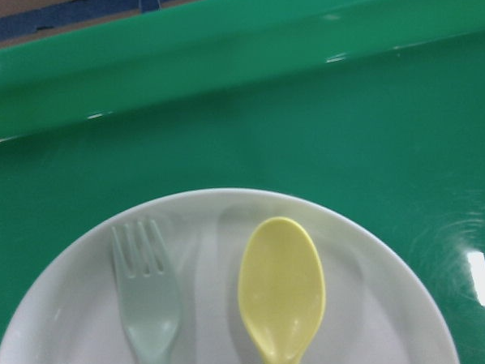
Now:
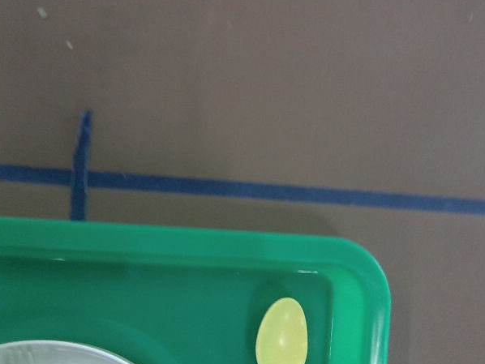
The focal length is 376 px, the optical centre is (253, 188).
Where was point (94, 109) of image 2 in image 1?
out of view
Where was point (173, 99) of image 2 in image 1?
out of view
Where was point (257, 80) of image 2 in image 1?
out of view
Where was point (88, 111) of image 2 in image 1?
out of view
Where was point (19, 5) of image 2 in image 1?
out of view
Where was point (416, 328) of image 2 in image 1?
out of view
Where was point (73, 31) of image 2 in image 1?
out of view
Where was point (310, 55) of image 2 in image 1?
out of view
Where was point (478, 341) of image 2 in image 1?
out of view
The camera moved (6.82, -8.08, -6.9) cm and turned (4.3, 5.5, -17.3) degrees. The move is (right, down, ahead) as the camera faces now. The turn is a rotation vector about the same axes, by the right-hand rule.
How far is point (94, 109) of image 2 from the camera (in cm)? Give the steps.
Match in image 1: out of view, so can't triangulate
Depth ≈ 23.8 cm
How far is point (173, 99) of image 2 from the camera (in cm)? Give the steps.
Match in image 1: out of view, so can't triangulate
Depth ≈ 24.3 cm
